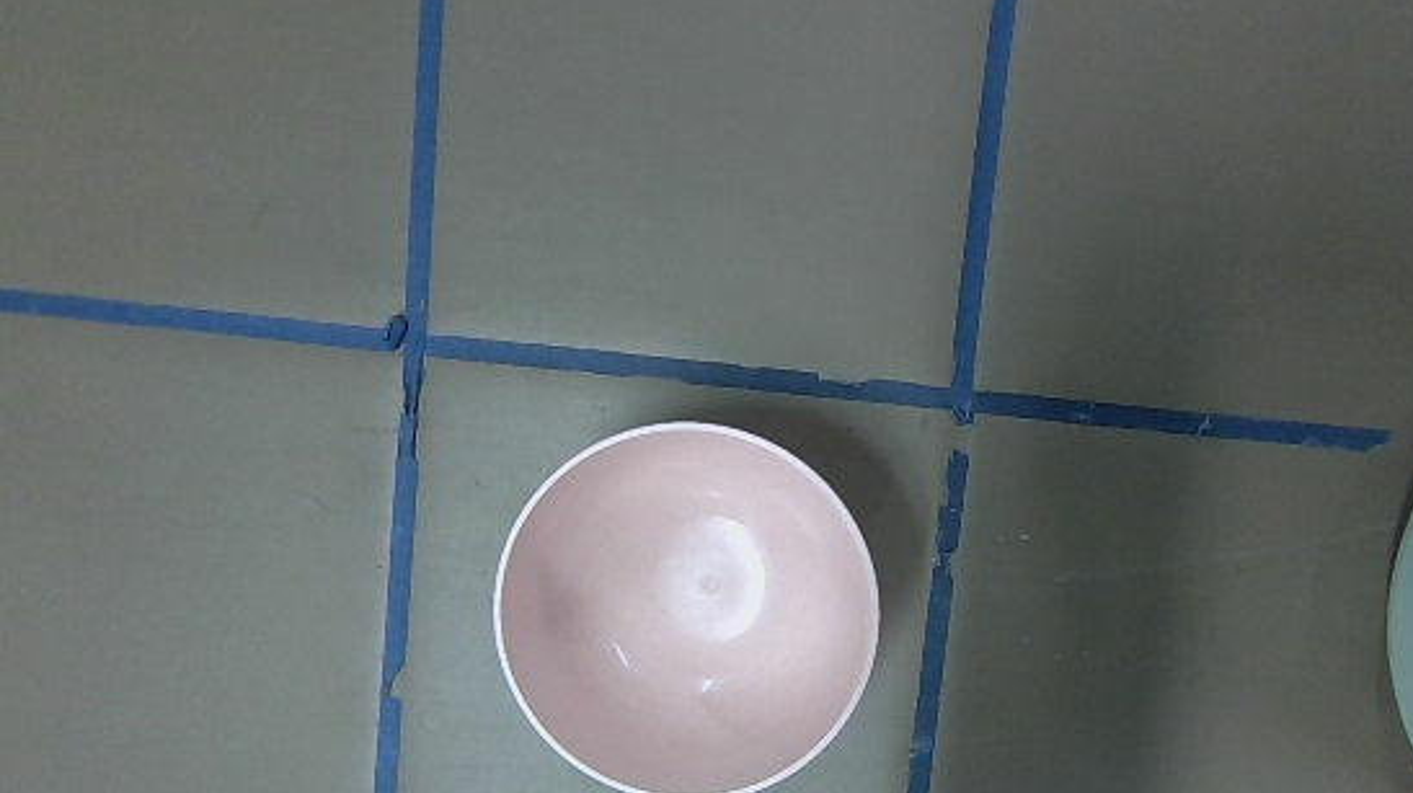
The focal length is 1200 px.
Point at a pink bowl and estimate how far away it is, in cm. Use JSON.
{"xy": [685, 590], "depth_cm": 51.9}
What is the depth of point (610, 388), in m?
0.519
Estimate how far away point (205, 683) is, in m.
0.539
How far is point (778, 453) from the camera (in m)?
0.452
